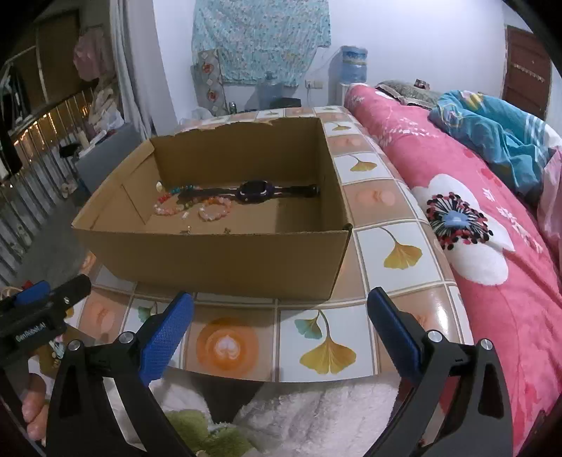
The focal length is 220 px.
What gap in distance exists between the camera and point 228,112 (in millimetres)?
1951

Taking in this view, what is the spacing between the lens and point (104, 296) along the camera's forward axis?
226mm

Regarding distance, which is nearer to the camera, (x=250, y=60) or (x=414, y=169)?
(x=414, y=169)

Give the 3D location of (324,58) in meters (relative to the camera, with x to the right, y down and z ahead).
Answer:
(0.442, -1.674, 1.553)

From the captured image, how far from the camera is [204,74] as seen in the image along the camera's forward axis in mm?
1574

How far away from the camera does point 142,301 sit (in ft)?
0.74

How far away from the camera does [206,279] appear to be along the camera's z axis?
197 millimetres

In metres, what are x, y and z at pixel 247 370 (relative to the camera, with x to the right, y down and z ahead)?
(-0.029, 0.132, 0.174)

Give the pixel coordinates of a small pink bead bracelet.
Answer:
[215, 210]

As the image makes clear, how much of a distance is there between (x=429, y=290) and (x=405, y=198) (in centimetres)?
15.3

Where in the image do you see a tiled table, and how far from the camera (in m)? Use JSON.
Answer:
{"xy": [386, 211], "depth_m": 0.273}

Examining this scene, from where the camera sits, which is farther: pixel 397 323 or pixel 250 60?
pixel 250 60

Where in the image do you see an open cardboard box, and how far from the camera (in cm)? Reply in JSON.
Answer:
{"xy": [218, 253], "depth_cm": 15.8}

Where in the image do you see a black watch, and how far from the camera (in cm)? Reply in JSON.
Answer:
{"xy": [255, 192], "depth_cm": 32.2}

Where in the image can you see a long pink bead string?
(165, 207)

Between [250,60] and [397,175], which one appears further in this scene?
[250,60]

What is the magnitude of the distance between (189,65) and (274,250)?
233.6 cm

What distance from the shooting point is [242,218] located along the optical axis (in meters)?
0.31

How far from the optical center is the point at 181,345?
0.19 m

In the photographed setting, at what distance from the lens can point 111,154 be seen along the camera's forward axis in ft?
3.76

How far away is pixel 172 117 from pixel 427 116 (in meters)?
1.91

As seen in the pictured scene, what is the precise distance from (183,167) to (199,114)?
178.5 centimetres

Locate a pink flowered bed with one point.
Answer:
(492, 229)
